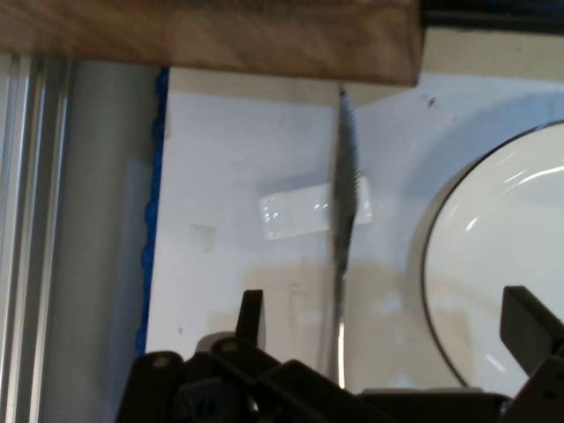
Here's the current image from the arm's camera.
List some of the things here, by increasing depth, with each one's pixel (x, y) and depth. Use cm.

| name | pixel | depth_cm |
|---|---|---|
| brown wooden block | [374, 40] | 26.4 |
| white plate | [502, 225] | 32.3 |
| silver knife | [345, 172] | 35.4 |

